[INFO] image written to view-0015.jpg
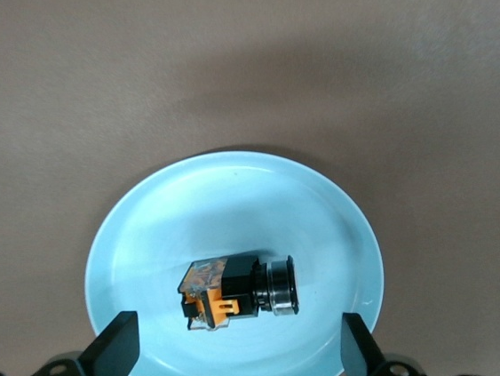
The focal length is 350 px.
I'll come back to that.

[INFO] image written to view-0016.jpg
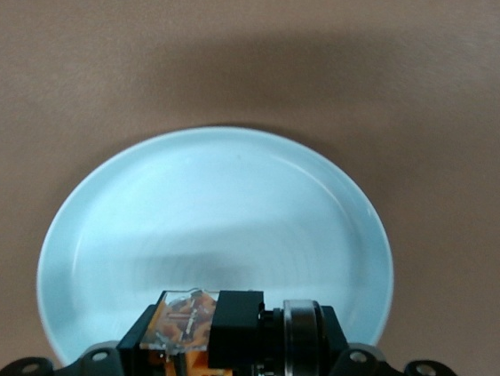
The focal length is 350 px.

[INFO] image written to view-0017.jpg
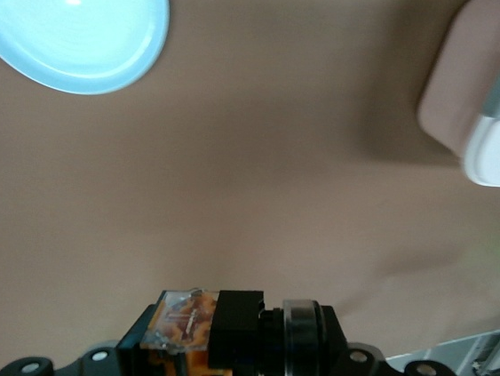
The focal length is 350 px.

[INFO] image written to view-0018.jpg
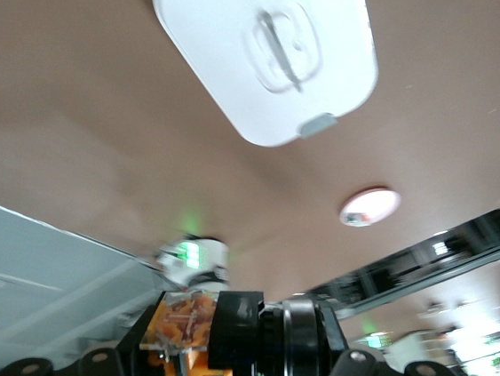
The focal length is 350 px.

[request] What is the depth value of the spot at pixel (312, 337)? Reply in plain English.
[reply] Relative to the camera, the spot at pixel (312, 337) sits at a depth of 118 millimeters.
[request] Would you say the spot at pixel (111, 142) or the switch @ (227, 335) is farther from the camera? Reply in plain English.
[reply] Looking at the spot at pixel (111, 142) and the switch @ (227, 335), the one further back is the spot at pixel (111, 142).
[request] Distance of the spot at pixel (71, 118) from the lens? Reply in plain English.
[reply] The z-distance from the camera to the spot at pixel (71, 118) is 668 millimeters.
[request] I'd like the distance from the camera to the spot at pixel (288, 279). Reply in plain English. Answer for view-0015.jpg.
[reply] The spot at pixel (288, 279) sits 192 millimeters from the camera.
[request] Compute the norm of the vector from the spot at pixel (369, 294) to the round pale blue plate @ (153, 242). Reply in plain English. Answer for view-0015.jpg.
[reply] The vector from the spot at pixel (369, 294) to the round pale blue plate @ (153, 242) has a length of 144 millimeters.
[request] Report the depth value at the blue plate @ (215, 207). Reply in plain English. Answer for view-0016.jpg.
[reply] From the look of it, the blue plate @ (215, 207) is 179 millimeters from the camera.
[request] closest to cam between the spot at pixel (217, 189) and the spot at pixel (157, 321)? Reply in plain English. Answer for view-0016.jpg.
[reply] Looking at the spot at pixel (217, 189) and the spot at pixel (157, 321), the camera sits closer to the spot at pixel (157, 321).
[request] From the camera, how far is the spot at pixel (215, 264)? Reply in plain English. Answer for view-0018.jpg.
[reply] Relative to the camera, the spot at pixel (215, 264) sits at a depth of 1033 millimeters.
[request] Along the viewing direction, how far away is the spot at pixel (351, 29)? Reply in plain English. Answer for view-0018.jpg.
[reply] Looking through the camera, the spot at pixel (351, 29) is about 466 millimeters away.
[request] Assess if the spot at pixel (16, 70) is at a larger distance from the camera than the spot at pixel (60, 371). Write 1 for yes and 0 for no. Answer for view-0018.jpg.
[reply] 1
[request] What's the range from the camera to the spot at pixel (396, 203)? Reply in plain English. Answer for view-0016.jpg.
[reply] The depth of the spot at pixel (396, 203) is 191 millimeters.
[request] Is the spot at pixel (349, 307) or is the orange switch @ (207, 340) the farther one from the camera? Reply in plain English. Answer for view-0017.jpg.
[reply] Of the spot at pixel (349, 307) and the orange switch @ (207, 340), the one farther from the camera is the spot at pixel (349, 307).
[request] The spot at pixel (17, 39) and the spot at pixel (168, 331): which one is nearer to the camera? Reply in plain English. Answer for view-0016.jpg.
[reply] Comparing how far the spot at pixel (17, 39) and the spot at pixel (168, 331) are from the camera, the nearer is the spot at pixel (168, 331).
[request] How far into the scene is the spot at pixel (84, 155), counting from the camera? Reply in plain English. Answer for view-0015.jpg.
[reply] The depth of the spot at pixel (84, 155) is 209 millimeters.
